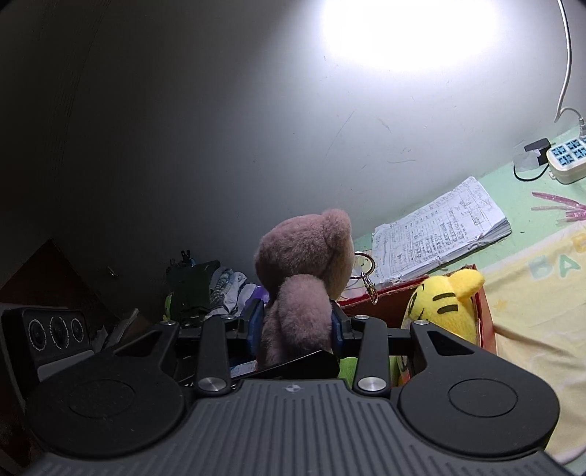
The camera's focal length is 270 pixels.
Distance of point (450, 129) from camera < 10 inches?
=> no
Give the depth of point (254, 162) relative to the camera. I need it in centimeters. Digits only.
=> 69.6
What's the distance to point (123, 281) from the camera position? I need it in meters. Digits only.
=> 1.466
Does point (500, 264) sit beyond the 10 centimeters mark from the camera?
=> yes
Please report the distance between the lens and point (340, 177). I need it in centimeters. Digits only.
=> 64.2
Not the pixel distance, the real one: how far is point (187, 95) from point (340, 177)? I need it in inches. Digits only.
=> 18.5
